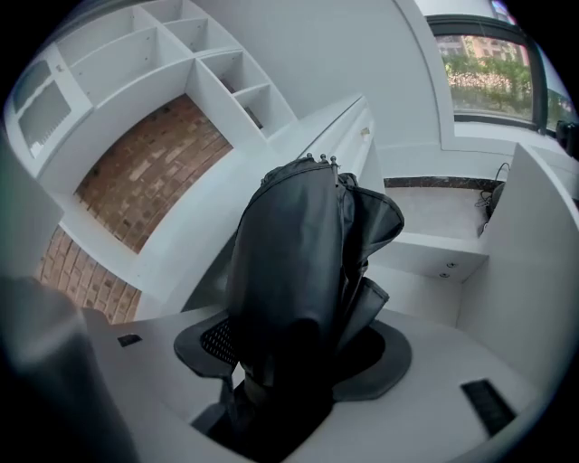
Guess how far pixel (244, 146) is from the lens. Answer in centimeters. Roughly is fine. 58 centimeters
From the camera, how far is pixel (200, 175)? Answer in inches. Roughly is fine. 24 inches
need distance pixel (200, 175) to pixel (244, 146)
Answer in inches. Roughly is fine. 11 inches
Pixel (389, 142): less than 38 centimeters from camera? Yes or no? no
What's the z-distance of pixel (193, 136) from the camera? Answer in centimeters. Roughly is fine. 54 centimeters
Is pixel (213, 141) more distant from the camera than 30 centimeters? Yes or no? yes
